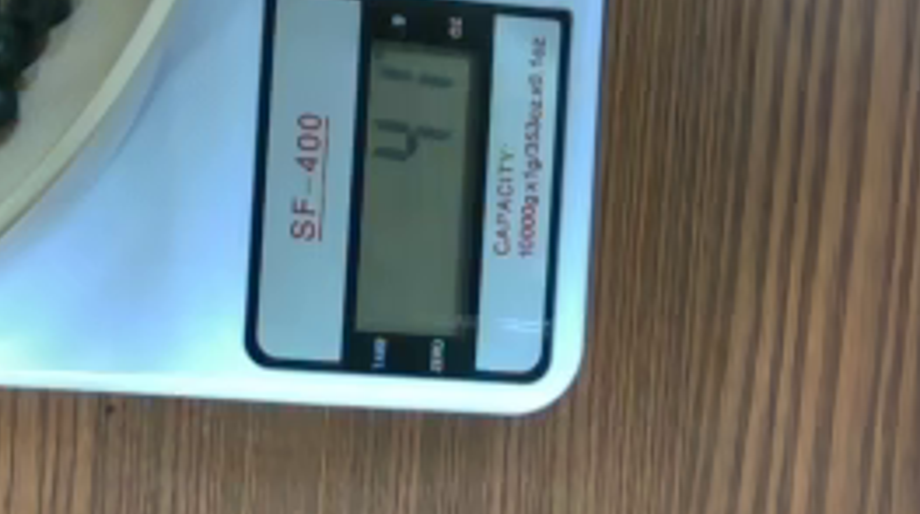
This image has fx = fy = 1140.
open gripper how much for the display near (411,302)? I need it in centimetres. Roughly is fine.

2

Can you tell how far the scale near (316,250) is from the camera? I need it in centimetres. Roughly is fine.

20

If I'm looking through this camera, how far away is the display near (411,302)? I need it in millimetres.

203

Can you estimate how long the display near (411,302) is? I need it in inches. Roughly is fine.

2

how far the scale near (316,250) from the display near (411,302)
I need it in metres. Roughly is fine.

0.02

